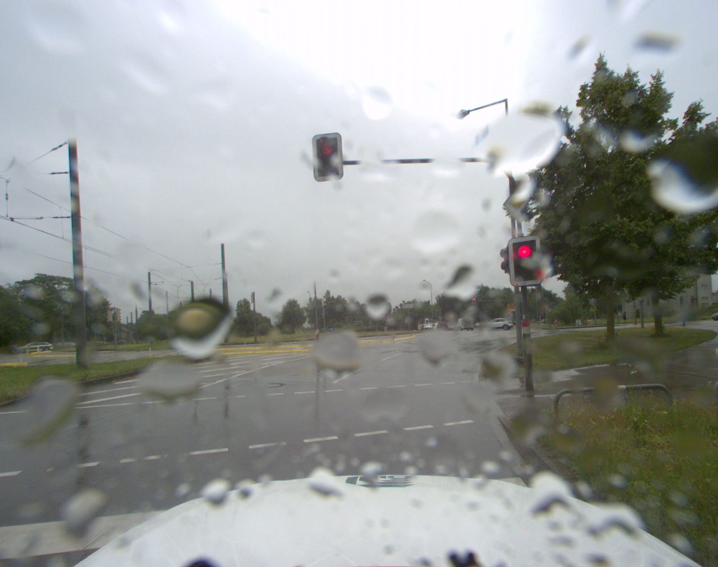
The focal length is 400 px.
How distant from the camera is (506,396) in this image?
25.2 feet

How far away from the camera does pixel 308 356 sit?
18.4 metres

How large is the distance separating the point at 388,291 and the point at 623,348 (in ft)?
102

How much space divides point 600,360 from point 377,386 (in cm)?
763

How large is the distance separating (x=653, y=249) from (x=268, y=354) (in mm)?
17340

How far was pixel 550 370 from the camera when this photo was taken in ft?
36.0

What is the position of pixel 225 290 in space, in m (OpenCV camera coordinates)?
(-11.54, 0.74, 35.65)

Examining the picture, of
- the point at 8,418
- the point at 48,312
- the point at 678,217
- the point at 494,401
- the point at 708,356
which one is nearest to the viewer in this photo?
the point at 494,401

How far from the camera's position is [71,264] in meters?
15.0

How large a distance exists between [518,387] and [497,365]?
12.3ft

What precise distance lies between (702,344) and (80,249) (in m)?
24.7

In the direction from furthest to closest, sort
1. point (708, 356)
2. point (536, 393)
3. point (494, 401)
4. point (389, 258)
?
point (389, 258)
point (708, 356)
point (536, 393)
point (494, 401)

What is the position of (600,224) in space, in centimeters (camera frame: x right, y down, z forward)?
(871, -205, 1443)

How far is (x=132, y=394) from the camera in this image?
9.14 meters

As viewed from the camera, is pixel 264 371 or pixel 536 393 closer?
pixel 536 393

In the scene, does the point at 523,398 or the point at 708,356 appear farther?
the point at 708,356

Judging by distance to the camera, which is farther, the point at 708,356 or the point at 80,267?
the point at 80,267

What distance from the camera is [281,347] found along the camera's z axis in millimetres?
26481

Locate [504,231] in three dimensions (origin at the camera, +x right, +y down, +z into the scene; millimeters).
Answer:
(3106, -1054, 8626)

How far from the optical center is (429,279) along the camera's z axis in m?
45.1

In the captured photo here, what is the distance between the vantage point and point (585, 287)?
24255mm

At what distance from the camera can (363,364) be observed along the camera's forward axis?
14.3 metres

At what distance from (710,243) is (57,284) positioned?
298 ft
